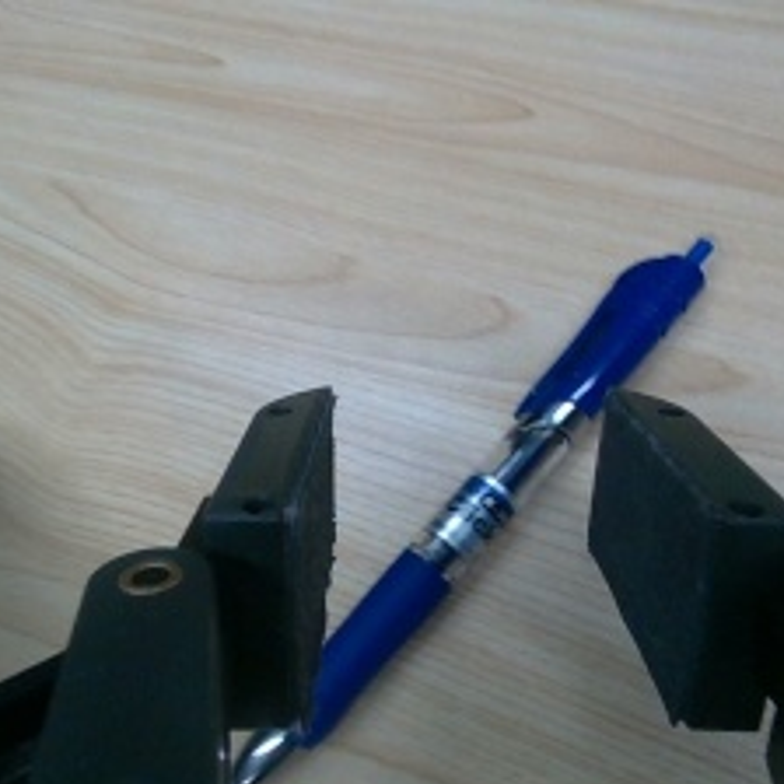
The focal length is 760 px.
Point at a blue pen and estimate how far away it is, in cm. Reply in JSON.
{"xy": [652, 292], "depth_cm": 16.0}
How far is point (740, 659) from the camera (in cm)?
7.8
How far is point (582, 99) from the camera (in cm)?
20.2
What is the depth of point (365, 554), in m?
0.154
